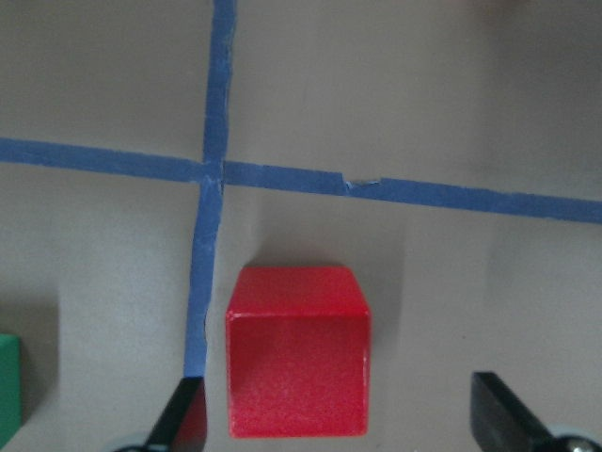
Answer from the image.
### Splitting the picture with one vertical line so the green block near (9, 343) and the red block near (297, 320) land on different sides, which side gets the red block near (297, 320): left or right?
right

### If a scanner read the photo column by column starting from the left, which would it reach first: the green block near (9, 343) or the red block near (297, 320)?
the green block

